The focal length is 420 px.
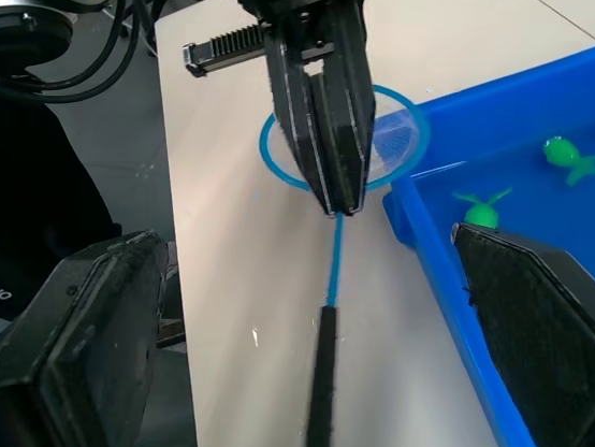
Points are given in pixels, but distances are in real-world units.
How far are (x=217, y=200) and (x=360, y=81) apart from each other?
0.26 metres

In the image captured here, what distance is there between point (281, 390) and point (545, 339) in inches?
8.71

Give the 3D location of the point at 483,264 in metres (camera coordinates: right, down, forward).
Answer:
(0.039, 0.009, 0.089)

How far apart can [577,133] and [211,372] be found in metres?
0.30

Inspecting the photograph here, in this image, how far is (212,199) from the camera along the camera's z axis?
382mm

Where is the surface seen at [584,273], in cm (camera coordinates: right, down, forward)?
(4.8, 0.8, 7.0)

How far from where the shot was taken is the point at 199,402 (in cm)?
27.7

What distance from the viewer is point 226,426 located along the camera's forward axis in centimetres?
26.4

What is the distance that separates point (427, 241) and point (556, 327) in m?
0.17

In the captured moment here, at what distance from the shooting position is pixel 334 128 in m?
0.13

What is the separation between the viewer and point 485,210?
27.3 centimetres

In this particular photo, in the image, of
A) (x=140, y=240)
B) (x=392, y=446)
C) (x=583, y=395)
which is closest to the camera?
(x=583, y=395)

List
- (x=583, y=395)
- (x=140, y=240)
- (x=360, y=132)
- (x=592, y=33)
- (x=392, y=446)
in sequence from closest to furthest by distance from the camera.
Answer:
(x=583, y=395) < (x=140, y=240) < (x=360, y=132) < (x=392, y=446) < (x=592, y=33)

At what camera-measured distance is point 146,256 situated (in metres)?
0.08

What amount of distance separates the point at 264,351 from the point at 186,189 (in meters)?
0.18

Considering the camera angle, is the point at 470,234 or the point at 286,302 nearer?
the point at 470,234

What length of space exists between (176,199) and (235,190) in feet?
0.20

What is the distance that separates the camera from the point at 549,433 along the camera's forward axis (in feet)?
0.23

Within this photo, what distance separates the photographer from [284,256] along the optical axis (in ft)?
1.05

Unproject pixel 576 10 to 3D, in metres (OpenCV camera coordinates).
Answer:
(0.271, -0.208, 0.401)

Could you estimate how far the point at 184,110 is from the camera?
46.7 centimetres

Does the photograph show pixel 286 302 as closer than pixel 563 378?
No
